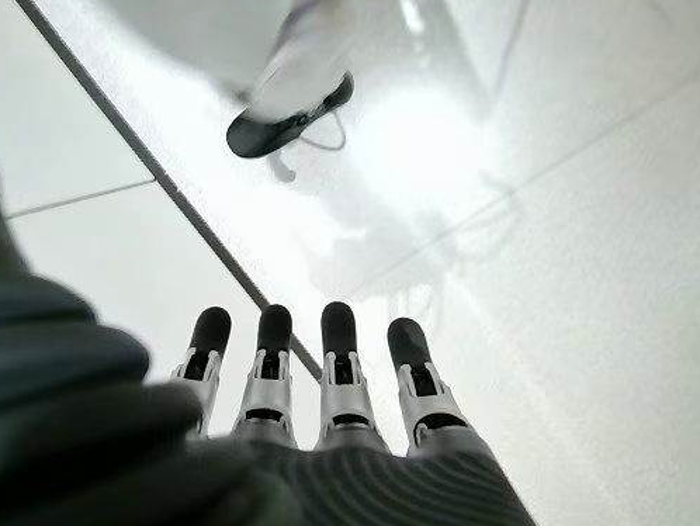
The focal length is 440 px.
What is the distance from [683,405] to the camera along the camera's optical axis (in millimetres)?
698

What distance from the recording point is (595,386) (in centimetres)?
69.0

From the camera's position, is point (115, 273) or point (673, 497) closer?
point (115, 273)

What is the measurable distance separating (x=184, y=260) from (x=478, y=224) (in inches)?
15.75

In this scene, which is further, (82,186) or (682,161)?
(682,161)

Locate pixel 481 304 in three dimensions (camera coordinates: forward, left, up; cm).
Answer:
(66.3, -18.1, -5.6)

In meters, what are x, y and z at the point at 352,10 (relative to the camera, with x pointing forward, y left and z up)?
(0.565, -0.002, 0.330)

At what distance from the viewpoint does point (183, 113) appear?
1.950 ft

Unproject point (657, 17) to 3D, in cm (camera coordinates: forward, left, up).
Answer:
(57.9, -36.4, 29.9)

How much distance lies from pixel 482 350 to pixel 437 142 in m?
0.30

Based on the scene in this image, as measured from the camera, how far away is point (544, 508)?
0.72m

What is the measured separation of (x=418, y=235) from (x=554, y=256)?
181mm

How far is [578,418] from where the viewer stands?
0.70m

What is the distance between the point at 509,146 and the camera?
2.015 feet

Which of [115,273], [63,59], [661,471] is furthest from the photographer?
[661,471]

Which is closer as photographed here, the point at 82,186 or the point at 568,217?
the point at 82,186

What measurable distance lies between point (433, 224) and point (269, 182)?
24.1 cm

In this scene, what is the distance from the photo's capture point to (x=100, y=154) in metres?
0.43

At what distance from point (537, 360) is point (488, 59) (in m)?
0.42

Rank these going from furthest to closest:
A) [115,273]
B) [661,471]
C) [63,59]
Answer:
[661,471] > [63,59] > [115,273]

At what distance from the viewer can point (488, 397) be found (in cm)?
68.8

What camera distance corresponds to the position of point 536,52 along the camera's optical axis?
58.5 cm

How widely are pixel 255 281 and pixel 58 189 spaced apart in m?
0.34
